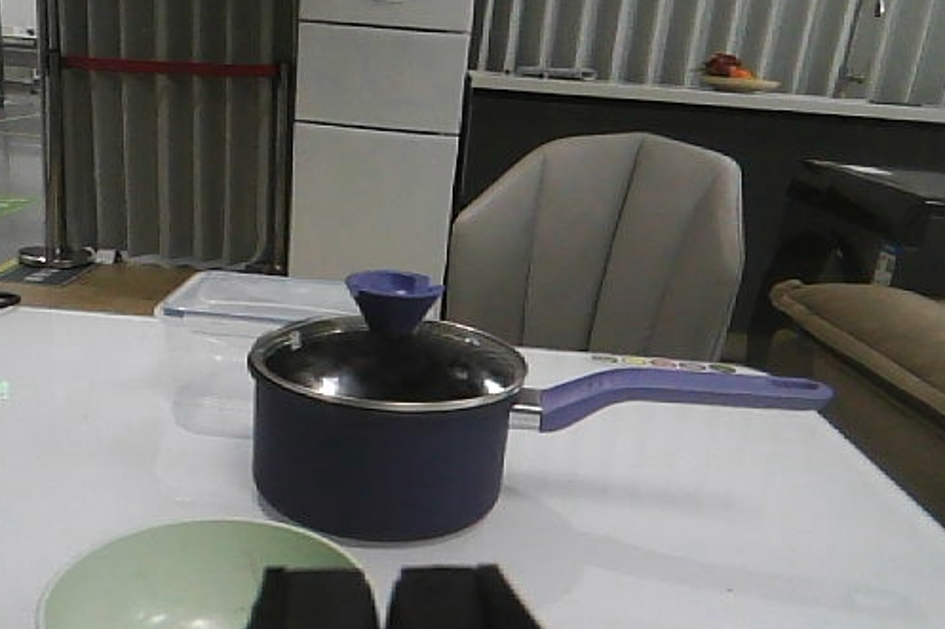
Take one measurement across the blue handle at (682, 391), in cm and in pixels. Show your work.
Real size ≈ 16.0 cm
Edge pixels: (540, 403), (813, 381)
Size in pixels = √((813 - 540)² + (403 - 381)²) = 274 px
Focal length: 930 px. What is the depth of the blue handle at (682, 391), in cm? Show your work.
Depth = focal length × real size / size in pixels = 930 × 16.0 / 274 = 54.3 cm
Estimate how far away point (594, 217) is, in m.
1.619
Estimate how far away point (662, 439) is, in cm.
73.9
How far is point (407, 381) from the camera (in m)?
0.556
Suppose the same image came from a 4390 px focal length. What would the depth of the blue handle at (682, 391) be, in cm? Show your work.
Depth = focal length × real size / size in pixels = 4390 × 16.0 / 274 = 256.4 cm
